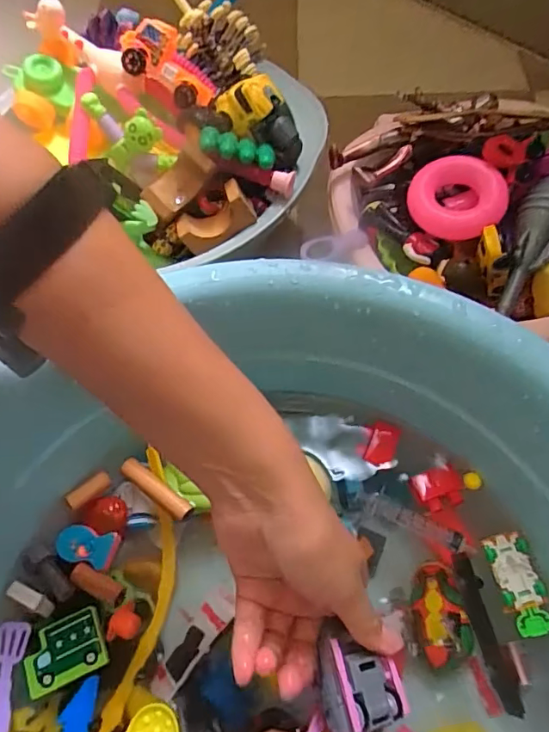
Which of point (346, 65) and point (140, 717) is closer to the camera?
point (140, 717)

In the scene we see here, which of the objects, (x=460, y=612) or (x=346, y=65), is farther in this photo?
(x=346, y=65)

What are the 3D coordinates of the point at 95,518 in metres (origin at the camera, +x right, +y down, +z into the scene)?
(-0.124, 0.106, 0.349)

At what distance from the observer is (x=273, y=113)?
16.02 inches

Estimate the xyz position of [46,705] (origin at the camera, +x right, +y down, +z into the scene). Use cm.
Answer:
(-14.8, 22.1, 32.3)

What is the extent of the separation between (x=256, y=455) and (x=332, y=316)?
0.127m

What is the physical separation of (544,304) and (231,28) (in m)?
0.367

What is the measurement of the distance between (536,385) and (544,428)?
0.088 feet

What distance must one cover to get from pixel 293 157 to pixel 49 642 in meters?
0.404

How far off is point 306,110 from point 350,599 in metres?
0.443

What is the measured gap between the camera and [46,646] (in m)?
0.311

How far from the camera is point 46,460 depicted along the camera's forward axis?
0.329 metres

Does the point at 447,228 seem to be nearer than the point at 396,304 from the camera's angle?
No

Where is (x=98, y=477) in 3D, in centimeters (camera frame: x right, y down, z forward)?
(-12.6, 8.0, 35.8)

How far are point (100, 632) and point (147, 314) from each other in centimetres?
22.2

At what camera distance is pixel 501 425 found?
0.309 metres

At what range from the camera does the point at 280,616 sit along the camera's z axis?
285mm

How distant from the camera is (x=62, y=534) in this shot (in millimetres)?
340

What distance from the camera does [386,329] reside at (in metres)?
0.317

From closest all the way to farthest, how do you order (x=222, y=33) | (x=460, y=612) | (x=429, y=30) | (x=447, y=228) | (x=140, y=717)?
(x=140, y=717)
(x=460, y=612)
(x=447, y=228)
(x=222, y=33)
(x=429, y=30)

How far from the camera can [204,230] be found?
1.379ft

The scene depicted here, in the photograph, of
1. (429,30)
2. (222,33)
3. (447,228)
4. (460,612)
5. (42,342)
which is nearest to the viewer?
(42,342)

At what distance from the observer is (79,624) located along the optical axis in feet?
1.028
